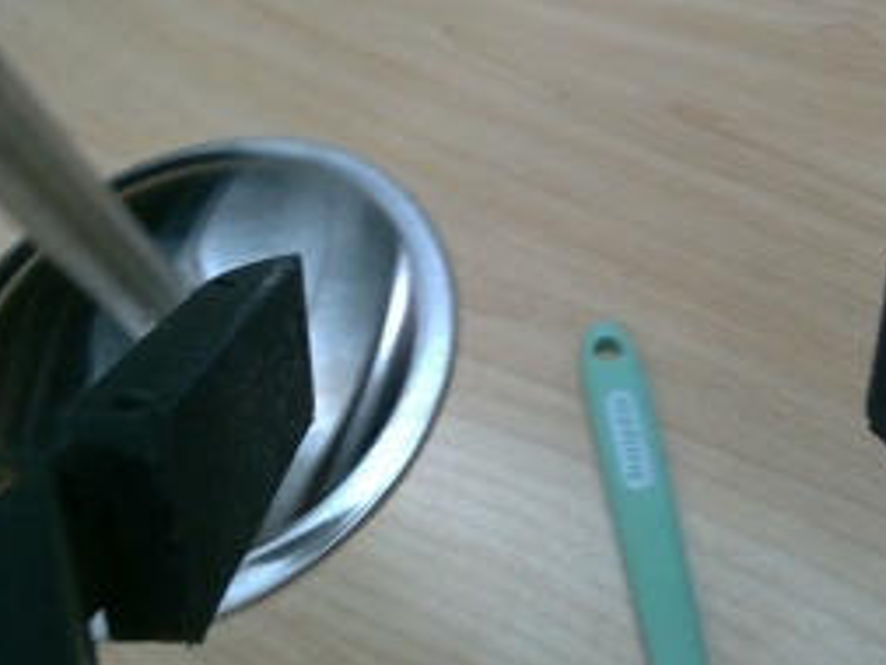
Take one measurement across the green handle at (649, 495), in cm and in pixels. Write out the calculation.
True size ≈ 1.4 cm
Endpoints: (611, 504), (672, 490)
Apparent size = √((672 − 611)² + (504 − 490)²) = 63 px
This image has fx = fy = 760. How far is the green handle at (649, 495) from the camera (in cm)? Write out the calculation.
Distance from the camera = focal length × true size / apparent size = 760 × 1.4 / 63 = 16.9 cm
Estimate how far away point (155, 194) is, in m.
0.239
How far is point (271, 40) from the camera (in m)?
0.285
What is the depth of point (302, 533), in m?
0.177
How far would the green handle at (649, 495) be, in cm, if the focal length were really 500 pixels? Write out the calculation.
Distance from the camera = focal length × true size / apparent size = 500 × 1.4 / 63 = 11.1 cm
